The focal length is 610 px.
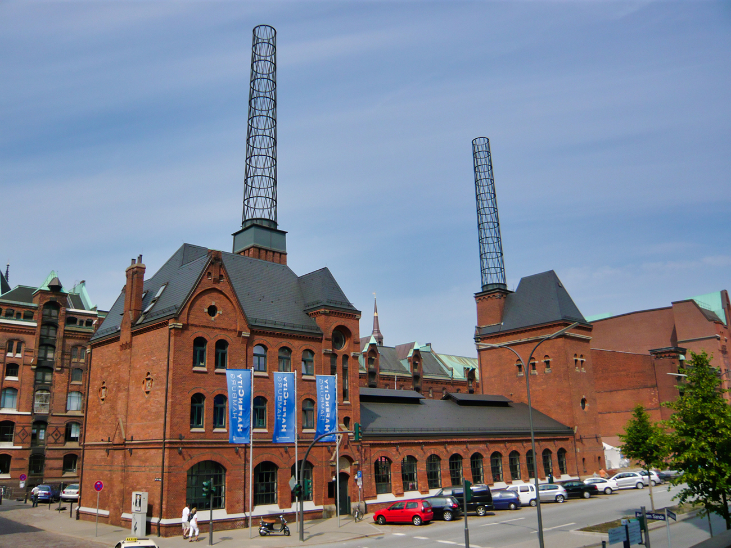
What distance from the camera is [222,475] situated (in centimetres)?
3475

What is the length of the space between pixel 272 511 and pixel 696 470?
905 inches

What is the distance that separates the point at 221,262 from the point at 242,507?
14.5 meters

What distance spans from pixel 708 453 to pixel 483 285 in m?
48.4

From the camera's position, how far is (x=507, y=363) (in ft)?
210

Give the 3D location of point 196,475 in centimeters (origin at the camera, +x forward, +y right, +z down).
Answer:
(3378, -938, 1120)

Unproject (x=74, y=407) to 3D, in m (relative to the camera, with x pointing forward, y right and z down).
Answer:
(65.50, -31.31, 14.34)

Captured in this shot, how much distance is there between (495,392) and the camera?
64.8m

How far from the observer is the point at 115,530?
34531mm

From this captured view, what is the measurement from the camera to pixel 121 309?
4369cm

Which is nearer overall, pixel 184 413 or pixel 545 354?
pixel 184 413

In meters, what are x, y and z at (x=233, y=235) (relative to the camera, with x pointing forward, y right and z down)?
(52.81, -11.44, -3.32)

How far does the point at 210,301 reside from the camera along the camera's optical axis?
3678 cm

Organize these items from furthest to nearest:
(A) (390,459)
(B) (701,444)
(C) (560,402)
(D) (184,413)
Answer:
(C) (560,402)
(A) (390,459)
(D) (184,413)
(B) (701,444)

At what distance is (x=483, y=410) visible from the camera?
5506 cm

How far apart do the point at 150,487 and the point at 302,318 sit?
568 inches

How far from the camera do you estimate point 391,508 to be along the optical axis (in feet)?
117

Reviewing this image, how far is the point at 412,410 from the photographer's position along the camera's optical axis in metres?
48.9

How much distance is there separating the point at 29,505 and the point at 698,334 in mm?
76406

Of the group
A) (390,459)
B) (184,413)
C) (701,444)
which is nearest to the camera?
(701,444)

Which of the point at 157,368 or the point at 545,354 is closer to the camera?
the point at 157,368

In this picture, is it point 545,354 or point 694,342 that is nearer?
point 545,354

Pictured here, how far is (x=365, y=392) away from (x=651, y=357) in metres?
39.2
